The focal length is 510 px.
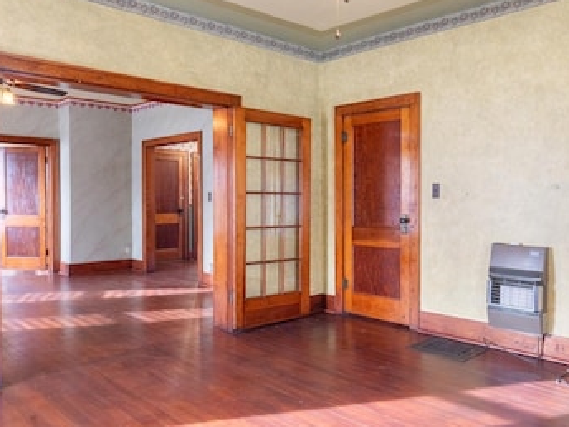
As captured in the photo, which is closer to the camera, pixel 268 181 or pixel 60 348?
pixel 60 348

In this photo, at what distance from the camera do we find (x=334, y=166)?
5544 millimetres

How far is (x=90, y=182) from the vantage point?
8.50 m

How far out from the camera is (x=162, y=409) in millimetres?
3096

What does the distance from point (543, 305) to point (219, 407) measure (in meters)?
2.52

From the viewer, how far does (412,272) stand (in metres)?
4.79

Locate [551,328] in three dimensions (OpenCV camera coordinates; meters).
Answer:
(2.08, 0.89, 3.81)

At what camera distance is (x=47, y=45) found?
12.4ft

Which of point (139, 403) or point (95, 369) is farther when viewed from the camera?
point (95, 369)

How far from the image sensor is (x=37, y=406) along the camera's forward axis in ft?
10.5

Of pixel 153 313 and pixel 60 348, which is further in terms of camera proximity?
pixel 153 313

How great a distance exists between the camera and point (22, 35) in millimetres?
3675

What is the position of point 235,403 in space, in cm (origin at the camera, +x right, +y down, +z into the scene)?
(-29, 116, 316)

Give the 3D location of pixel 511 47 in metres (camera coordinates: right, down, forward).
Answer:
(1.86, -1.35, 4.04)

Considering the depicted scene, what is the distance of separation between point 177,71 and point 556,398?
3.81m

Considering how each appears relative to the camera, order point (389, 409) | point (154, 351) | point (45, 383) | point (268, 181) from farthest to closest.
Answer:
point (268, 181)
point (154, 351)
point (45, 383)
point (389, 409)

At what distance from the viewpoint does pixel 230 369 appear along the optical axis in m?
3.79

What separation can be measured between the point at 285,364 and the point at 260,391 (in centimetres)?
55

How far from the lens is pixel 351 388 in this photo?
3367 millimetres

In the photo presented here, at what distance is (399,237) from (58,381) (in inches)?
122

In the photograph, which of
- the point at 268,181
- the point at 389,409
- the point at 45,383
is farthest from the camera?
the point at 268,181

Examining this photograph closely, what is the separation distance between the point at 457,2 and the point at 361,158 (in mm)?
1752

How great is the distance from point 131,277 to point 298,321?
382 centimetres
